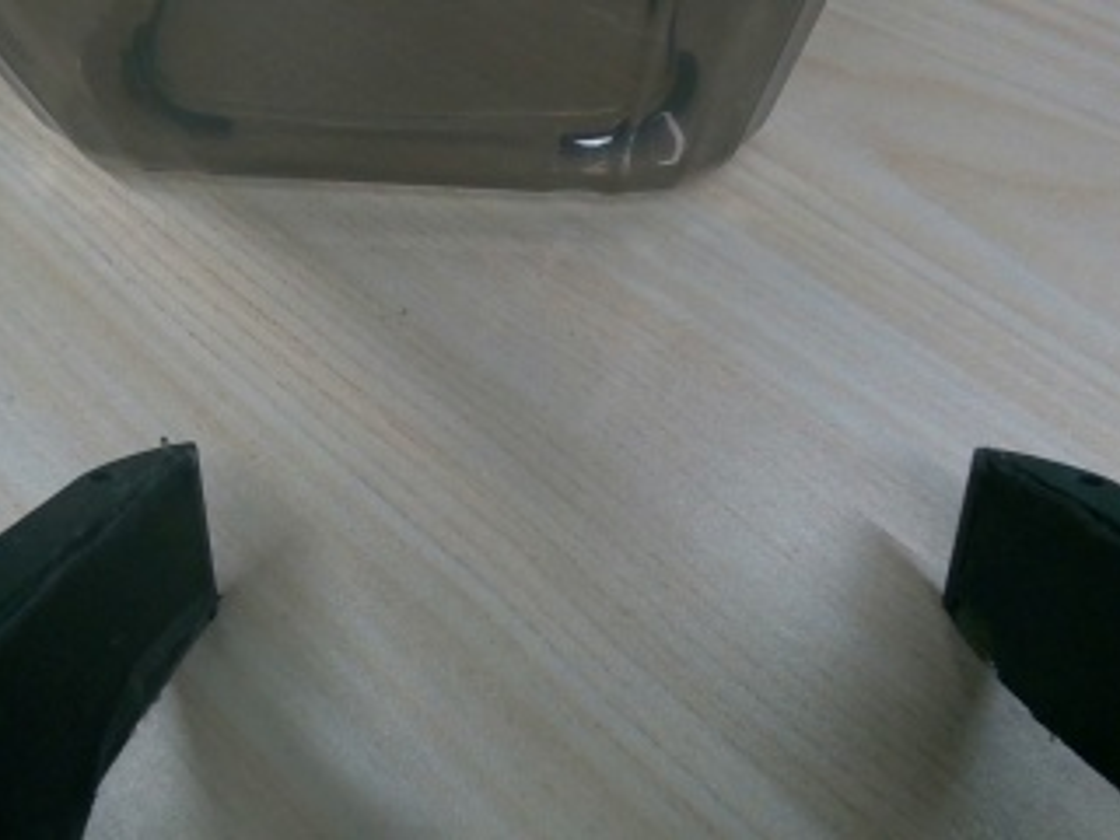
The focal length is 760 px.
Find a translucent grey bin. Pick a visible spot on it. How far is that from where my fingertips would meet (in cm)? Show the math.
Where the fingertips would meet: pixel (570, 463), depth ≈ 11.2 cm
Translucent grey bin: pixel (533, 96), depth ≈ 13.8 cm
Forward = object depth − fingertip depth = 13.8 − 11.2 = 2.6 cm
Right of the fingertips ≈ -0.4 cm
Down from the fingertips ≈ -6.5 cm
Straight-line distance = √(forward² + right² + down²) = √(2.6² + (-0.4)² + (-6.5)²) = 7.0 cm
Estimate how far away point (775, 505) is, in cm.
10.4
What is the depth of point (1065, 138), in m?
0.14
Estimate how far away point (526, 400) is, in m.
0.11
